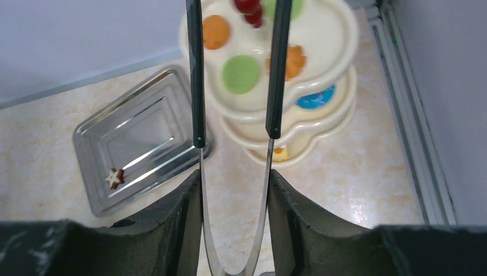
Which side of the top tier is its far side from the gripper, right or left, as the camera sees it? right
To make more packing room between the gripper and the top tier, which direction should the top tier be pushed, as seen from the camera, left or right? right
